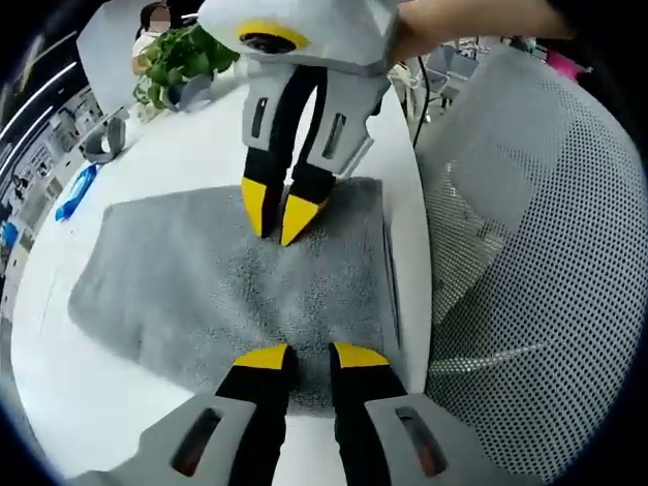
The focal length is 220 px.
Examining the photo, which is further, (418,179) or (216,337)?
(418,179)

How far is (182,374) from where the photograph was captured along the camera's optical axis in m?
0.104

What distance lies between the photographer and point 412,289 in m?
0.151

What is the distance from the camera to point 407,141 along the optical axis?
26.0 cm

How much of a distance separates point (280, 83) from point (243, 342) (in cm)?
15.8

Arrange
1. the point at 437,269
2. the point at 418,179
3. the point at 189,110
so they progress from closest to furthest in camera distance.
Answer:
the point at 437,269 < the point at 418,179 < the point at 189,110

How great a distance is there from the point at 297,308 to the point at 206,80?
1.913 ft

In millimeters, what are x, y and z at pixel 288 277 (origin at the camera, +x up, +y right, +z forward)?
(-23, -24, 145)

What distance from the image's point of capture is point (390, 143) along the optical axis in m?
0.255

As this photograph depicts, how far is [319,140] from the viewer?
11.2cm

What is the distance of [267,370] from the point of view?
77mm

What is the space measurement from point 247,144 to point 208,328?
4.92 inches

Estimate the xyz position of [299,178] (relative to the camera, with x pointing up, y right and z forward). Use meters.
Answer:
(0.039, -0.015, 0.128)

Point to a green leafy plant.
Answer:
(176, 56)

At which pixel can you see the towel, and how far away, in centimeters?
(203,272), 15.0 centimeters

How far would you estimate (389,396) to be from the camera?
60 mm

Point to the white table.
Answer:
(203, 140)

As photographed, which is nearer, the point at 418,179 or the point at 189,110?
the point at 418,179

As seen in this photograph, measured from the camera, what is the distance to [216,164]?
0.804 feet

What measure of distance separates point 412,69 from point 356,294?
1172 millimetres
